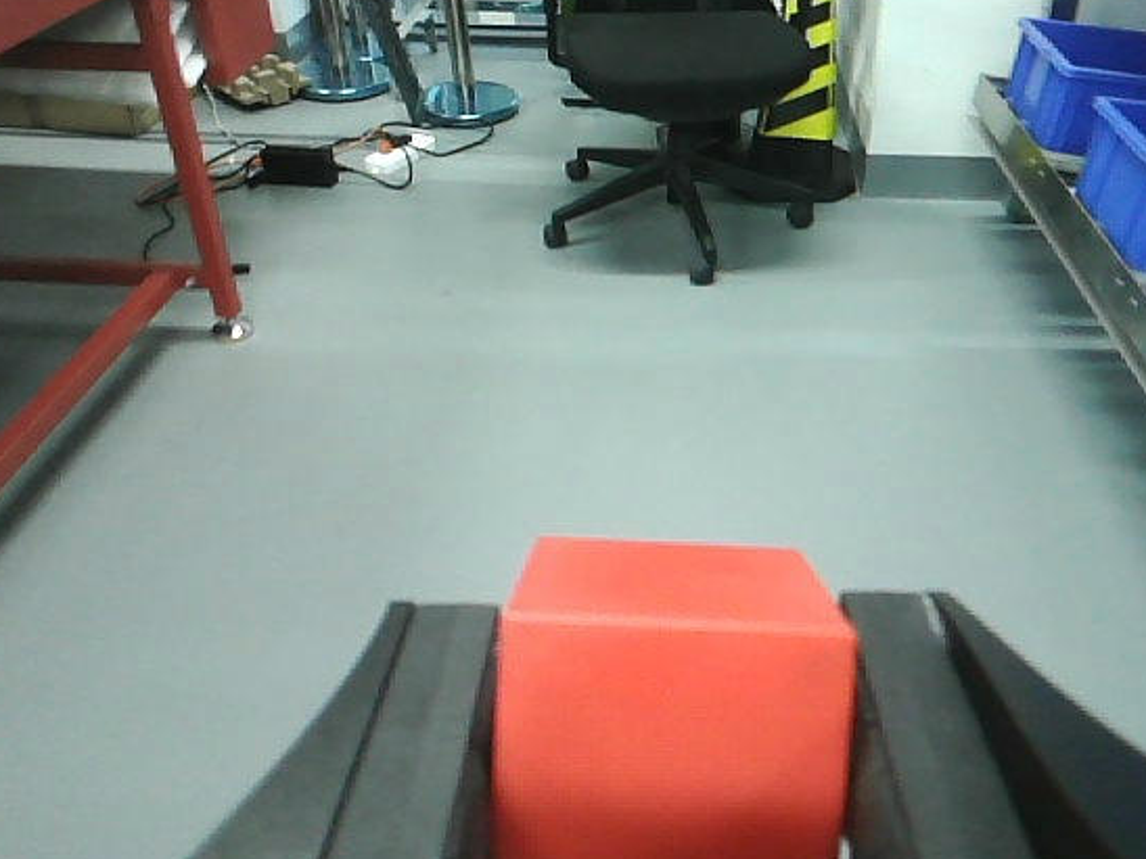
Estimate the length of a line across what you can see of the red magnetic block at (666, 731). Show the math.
True size ≈ 3.2 cm
Edge pixels: (496, 729), (850, 734)
Apparent size = √((850 − 496)² + (734 − 729)²) = 354 px
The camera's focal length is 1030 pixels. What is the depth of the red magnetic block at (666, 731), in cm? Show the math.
Depth = focal length × true size / apparent size = 1030 × 3.2 / 354 = 9.3 cm
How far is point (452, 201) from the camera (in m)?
2.537
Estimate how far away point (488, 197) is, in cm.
254.8
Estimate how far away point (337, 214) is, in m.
2.474
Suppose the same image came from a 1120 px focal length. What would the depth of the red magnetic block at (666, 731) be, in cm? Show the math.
Depth = focal length × true size / apparent size = 1120 × 3.2 / 354 = 10.1 cm
